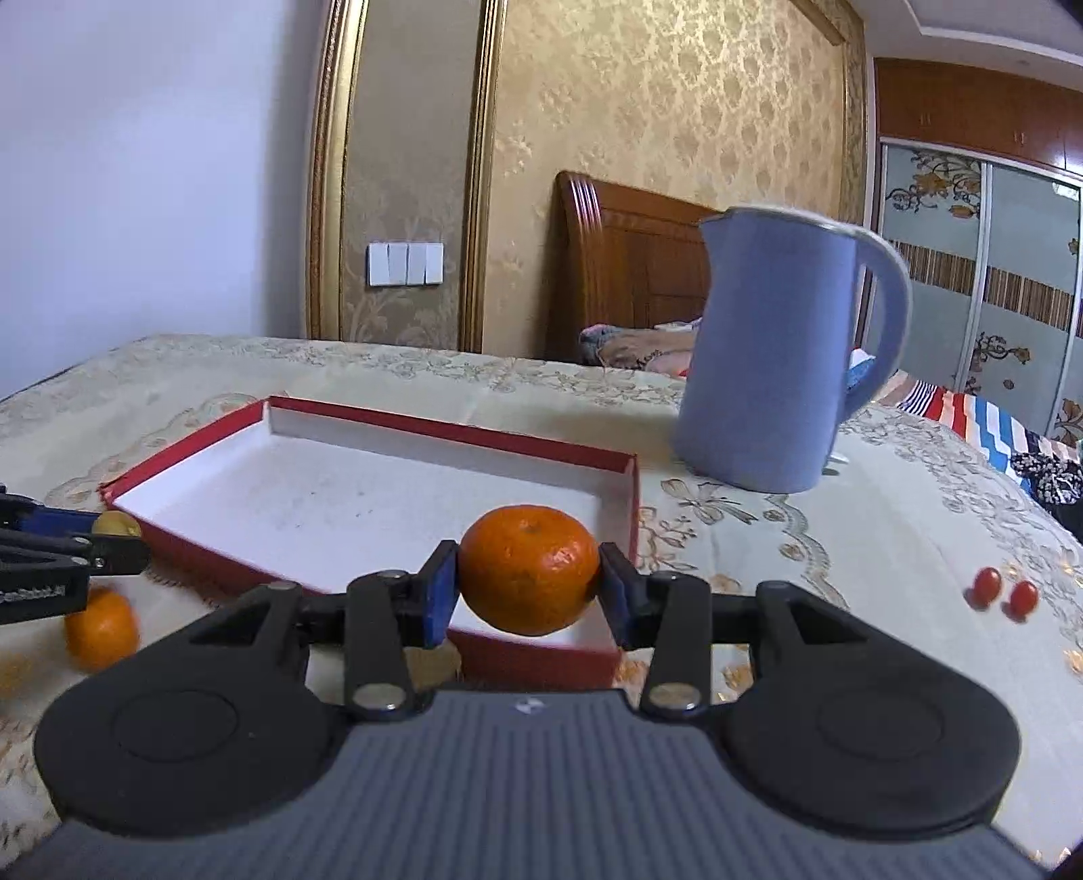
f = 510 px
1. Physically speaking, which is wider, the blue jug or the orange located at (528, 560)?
the blue jug
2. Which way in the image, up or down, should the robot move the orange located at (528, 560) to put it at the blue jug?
up
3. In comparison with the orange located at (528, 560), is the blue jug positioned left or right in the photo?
right
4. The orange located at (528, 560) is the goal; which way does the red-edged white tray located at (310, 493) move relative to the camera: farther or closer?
closer
